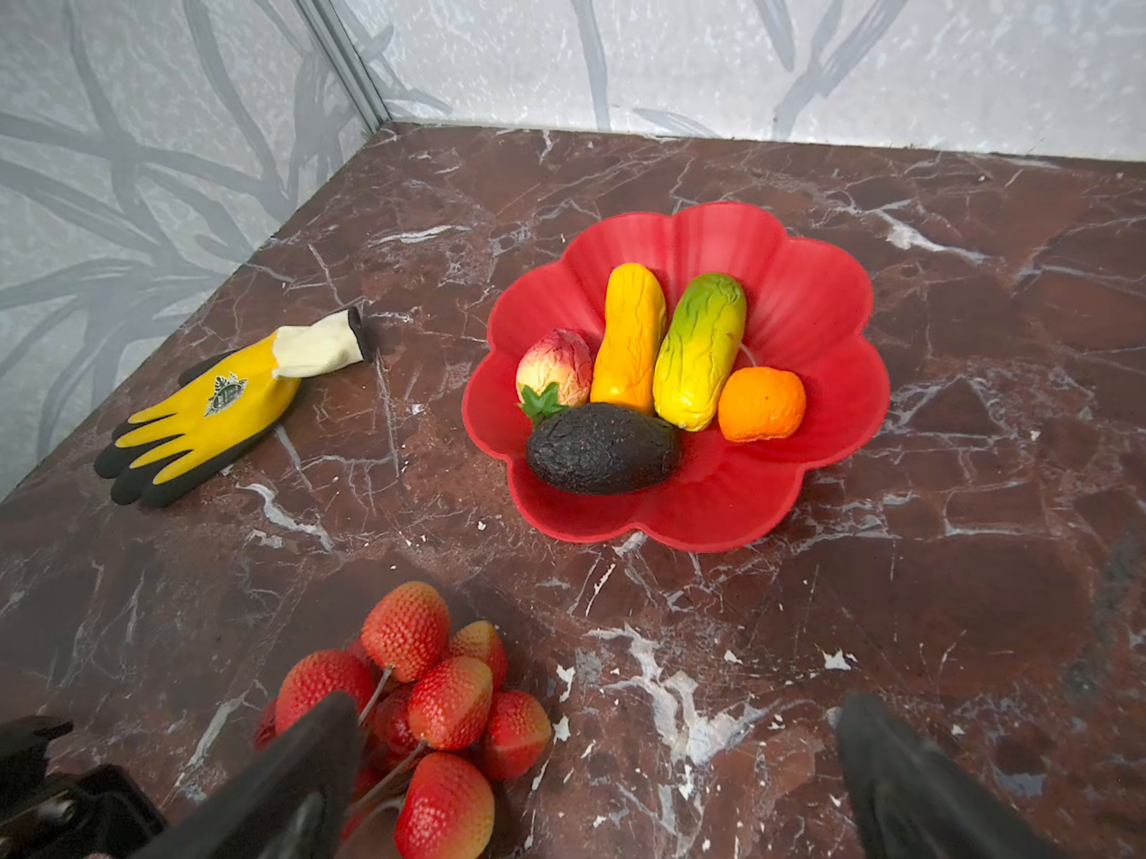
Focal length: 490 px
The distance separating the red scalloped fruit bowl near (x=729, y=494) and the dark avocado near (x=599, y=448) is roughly 80mm.
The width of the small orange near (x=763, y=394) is 47mm.
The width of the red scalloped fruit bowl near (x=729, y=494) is 246mm.
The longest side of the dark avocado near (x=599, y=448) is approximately 90mm.
